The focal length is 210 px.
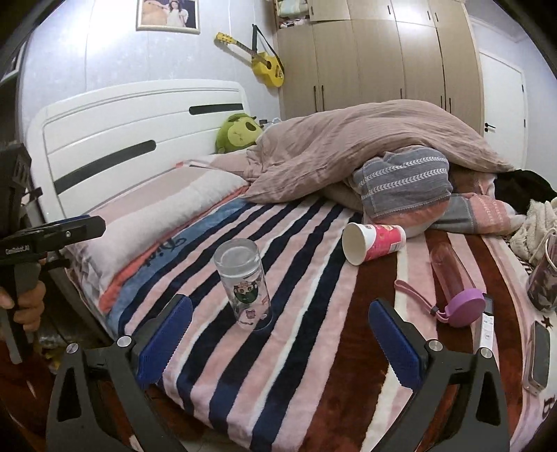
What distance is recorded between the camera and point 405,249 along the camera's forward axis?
415mm

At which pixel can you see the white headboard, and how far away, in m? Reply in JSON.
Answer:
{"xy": [121, 139], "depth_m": 0.677}

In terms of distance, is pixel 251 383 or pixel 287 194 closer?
pixel 251 383

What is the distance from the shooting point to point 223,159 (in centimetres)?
92.6

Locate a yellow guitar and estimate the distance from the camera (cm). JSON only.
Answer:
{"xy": [264, 64], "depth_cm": 150.5}

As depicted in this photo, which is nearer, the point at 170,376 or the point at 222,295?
the point at 170,376

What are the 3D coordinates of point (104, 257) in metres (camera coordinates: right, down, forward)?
(-0.383, 0.045, 0.356)

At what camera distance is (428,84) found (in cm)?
120.4

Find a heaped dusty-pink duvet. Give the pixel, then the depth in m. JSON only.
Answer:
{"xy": [365, 143], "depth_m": 0.509}

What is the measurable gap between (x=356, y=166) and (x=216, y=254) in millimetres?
469

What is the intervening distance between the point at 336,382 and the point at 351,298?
145 mm

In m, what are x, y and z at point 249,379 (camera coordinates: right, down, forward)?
(-0.038, 0.189, 0.236)

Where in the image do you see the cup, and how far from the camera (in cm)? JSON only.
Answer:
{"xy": [245, 285], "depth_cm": 25.7}

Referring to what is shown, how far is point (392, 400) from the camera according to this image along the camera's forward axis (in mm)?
175

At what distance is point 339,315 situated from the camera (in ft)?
0.99

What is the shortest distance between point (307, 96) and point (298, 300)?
2.19 m

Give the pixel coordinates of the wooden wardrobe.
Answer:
(383, 56)

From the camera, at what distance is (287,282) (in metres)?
0.39

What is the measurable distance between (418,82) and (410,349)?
225.4 centimetres

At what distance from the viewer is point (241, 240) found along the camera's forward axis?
0.924 feet

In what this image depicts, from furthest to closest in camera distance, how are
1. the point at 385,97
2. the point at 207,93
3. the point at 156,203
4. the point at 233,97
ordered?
the point at 385,97 → the point at 233,97 → the point at 207,93 → the point at 156,203

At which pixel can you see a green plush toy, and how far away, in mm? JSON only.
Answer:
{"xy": [238, 134], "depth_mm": 1176}

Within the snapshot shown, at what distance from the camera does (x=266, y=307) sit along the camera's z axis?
0.30 meters
